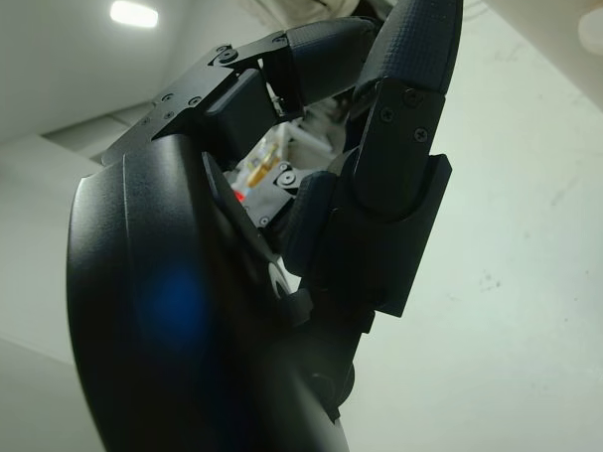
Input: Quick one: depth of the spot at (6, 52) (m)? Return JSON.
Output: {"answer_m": 1.995}
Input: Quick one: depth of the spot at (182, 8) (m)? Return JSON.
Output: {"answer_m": 2.849}
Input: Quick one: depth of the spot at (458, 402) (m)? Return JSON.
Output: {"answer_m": 0.206}
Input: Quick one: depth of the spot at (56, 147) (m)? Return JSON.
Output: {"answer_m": 2.558}
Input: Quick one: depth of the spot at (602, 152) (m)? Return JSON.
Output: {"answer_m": 0.191}
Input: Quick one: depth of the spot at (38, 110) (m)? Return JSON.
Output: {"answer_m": 2.472}
